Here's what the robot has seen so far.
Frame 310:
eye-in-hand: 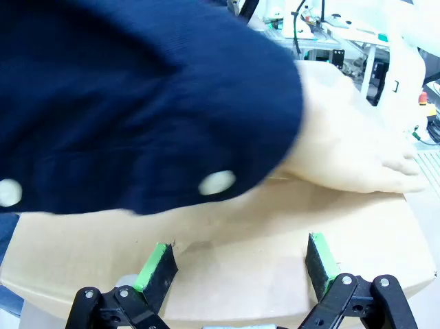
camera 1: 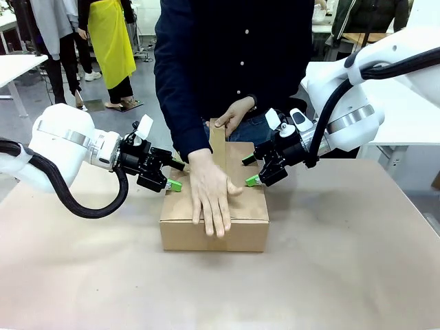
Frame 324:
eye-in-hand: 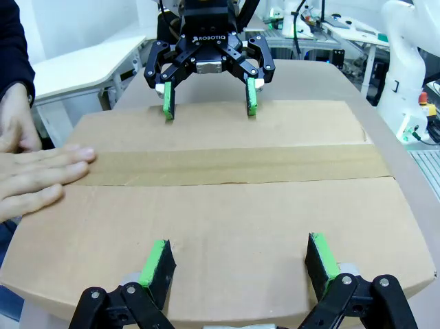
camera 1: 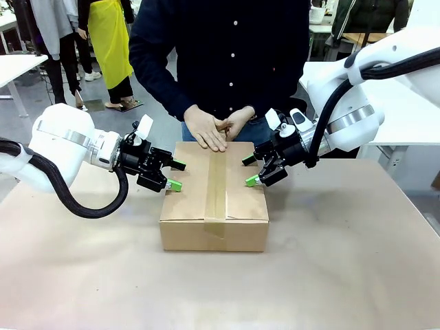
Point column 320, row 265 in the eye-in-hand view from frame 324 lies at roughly 0.111 m from the camera.
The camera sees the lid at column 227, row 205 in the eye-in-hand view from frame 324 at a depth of 0.177 m.
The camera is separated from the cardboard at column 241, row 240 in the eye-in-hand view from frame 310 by 0.163 m.
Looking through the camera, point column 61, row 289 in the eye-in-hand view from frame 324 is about 0.126 m away.
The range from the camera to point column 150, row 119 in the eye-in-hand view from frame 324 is 0.266 m.
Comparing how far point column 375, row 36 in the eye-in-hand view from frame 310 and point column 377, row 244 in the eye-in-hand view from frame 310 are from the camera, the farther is point column 375, row 36 in the eye-in-hand view from frame 310.
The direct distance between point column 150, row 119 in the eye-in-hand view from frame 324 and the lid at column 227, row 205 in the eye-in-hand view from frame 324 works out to 0.150 m.
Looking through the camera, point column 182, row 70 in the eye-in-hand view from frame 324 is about 0.259 m away.
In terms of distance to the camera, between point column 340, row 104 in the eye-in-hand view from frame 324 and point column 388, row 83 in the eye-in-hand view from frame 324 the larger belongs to point column 388, row 83 in the eye-in-hand view from frame 324.
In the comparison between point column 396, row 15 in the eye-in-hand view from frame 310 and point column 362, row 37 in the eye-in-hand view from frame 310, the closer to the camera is point column 396, row 15 in the eye-in-hand view from frame 310.
